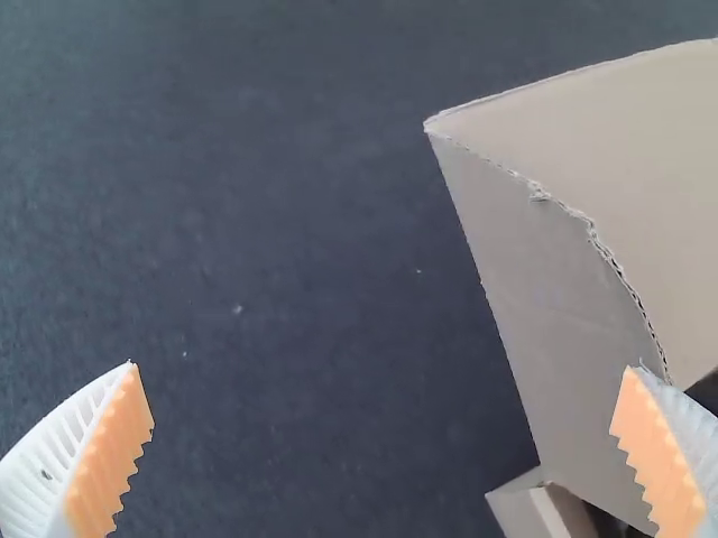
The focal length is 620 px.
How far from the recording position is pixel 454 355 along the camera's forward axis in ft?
1.011

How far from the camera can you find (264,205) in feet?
1.099

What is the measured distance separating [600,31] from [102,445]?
1.408 ft

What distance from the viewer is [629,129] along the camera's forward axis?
7.34 inches

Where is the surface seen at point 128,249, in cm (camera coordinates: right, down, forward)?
(-14.6, -1.7, 32.2)

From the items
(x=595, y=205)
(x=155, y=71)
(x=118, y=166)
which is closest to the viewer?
(x=595, y=205)

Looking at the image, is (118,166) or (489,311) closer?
(489,311)

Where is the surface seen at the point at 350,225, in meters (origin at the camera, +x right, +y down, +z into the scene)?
(-0.020, -0.029, 0.332)

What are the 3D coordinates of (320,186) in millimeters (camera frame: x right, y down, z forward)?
(-37, -52, 341)

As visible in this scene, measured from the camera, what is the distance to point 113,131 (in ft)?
1.153

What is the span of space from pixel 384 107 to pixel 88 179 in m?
0.190

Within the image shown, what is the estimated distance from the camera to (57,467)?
0.288 ft

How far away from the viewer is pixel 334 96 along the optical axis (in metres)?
0.365

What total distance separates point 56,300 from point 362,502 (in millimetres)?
203

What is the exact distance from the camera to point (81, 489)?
0.285ft

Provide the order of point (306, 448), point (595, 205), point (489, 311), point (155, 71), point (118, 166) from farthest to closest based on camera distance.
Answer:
point (155, 71)
point (118, 166)
point (489, 311)
point (306, 448)
point (595, 205)

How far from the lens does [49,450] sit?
0.299ft

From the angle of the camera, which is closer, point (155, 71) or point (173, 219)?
point (173, 219)

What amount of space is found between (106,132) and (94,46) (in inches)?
3.64

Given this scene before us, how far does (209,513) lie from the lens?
272 millimetres

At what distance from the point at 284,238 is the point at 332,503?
142 millimetres

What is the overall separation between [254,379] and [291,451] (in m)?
0.041

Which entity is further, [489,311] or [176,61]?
[176,61]
